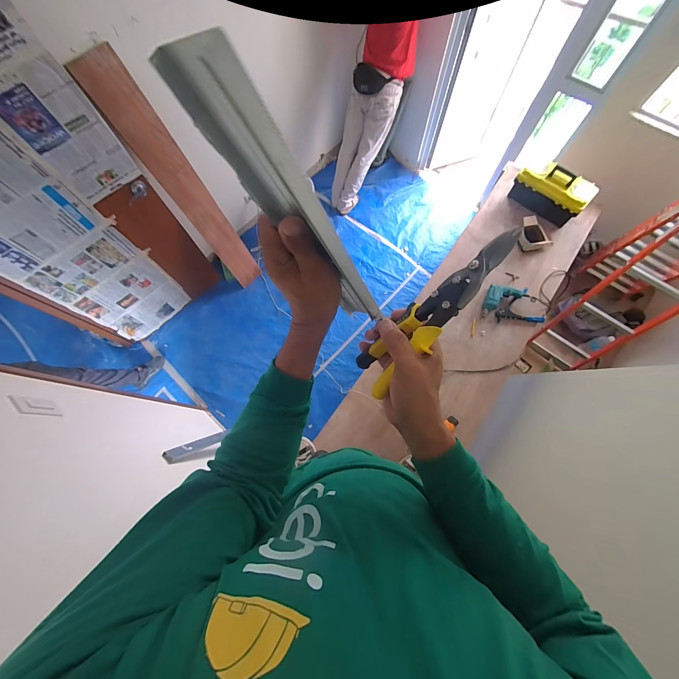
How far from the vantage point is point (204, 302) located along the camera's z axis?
2.346 metres

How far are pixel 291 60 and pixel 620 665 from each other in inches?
107.28

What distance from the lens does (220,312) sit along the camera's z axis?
2.349 meters

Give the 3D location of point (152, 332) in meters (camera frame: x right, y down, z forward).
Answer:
(-1.441, -0.054, 2.261)

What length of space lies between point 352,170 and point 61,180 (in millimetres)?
1785

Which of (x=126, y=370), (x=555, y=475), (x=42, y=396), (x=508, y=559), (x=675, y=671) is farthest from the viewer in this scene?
(x=126, y=370)

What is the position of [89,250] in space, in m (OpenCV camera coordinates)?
(-1.290, -0.458, 1.511)

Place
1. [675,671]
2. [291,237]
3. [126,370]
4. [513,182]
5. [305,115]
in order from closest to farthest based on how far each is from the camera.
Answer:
[291,237], [675,671], [513,182], [126,370], [305,115]

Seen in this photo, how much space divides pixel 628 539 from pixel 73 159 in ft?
8.750

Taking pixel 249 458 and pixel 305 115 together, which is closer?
pixel 249 458

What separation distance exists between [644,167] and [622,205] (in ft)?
0.672

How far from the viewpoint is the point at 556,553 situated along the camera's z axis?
4.442 ft

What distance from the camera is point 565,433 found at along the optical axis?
141.1 centimetres

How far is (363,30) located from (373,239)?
4.168 ft

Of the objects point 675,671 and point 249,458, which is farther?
point 675,671

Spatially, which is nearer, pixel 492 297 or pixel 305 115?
pixel 492 297

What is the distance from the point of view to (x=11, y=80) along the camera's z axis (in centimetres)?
95.6

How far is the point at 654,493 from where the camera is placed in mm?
1036

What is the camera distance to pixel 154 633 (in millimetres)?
178

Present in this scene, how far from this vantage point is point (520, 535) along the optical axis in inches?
12.38

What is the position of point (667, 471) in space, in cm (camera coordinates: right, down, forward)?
(111.5, 44.8, 99.5)

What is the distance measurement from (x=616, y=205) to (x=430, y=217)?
1.214 metres

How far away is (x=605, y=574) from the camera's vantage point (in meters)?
1.168
